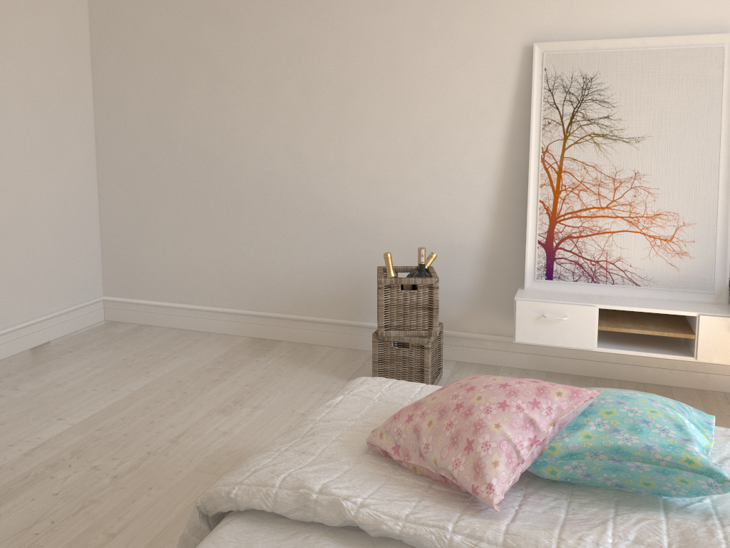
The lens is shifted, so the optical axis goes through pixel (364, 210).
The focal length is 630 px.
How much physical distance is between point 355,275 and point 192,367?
0.97m

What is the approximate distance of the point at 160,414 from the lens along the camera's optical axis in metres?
2.67

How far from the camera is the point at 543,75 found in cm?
297

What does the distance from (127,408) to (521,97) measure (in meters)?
2.30

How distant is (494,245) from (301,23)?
5.11 feet

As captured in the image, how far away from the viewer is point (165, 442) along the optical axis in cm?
243

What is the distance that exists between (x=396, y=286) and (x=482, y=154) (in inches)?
32.5

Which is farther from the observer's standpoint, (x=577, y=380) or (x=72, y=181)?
(x=72, y=181)

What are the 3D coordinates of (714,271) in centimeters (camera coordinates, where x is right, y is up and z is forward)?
(152, -26, 273)

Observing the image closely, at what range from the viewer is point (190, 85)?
3.65 m

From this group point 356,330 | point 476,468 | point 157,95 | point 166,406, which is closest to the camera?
point 476,468

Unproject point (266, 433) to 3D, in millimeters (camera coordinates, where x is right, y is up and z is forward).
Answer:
(-392, -884, 2497)

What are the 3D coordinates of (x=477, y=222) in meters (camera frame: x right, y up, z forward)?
(0.57, -0.06, 3.19)

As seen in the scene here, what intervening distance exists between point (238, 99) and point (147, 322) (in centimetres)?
152

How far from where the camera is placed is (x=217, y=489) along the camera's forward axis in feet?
3.86

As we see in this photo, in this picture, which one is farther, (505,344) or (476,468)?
(505,344)

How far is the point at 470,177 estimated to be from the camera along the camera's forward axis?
3176 millimetres

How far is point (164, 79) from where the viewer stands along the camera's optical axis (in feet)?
12.2

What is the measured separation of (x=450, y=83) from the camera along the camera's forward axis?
3.16 metres

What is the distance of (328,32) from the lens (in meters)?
3.34

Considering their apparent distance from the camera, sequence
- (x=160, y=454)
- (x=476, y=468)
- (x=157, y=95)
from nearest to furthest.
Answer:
(x=476, y=468) → (x=160, y=454) → (x=157, y=95)

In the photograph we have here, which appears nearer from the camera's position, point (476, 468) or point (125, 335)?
point (476, 468)

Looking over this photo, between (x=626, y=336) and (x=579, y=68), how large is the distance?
126 centimetres
